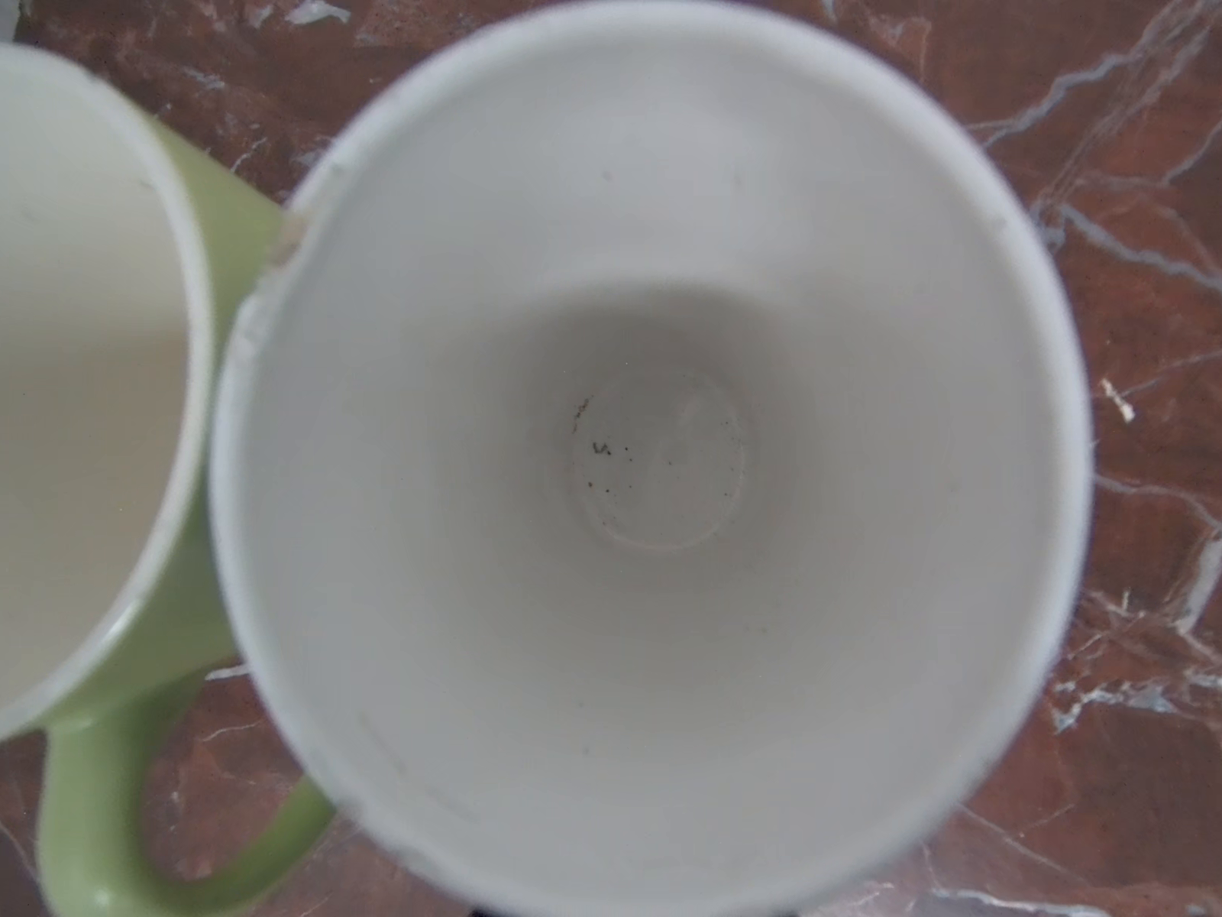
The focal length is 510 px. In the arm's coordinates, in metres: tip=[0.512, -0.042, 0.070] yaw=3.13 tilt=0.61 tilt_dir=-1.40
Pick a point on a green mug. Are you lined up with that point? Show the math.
Green mug: pixel (46, 398)
Spot straight below the gripper: (664, 666)
Offset right in the image ≈ -0.114 m
Offset up in the image ≈ 0.061 m
Image right, in the arm's axes = (cos(yaw), sin(yaw)) = (cos(3.13), sin(3.13)) = (-1.000, 0.012)
Image up, in the arm's axes = (-sin(yaw), cos(yaw)) = (-0.012, -1.000)
Move = offset right × image right + offset up × image up = -0.114 × (-1.000, 0.012) + 0.061 × (-0.012, -1.000) = (0.113, -0.062) m
Goal = tip + move = (0.512, -0.042) + (0.113, -0.062) = (0.625, -0.104) m
Length of the move = √(0.113² + (-0.062)²) = 0.129 m
Lined up (within 0.02 m)? 0.129 ≥ 0.02, so no
